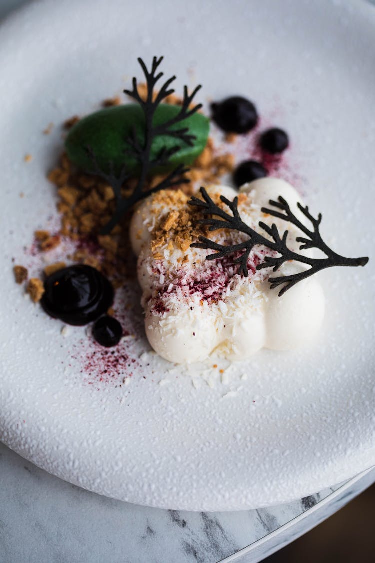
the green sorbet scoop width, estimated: 31 millimeters
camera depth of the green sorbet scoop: 380 millimeters
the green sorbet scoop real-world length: 64 millimeters
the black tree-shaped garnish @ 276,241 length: 74 millimeters
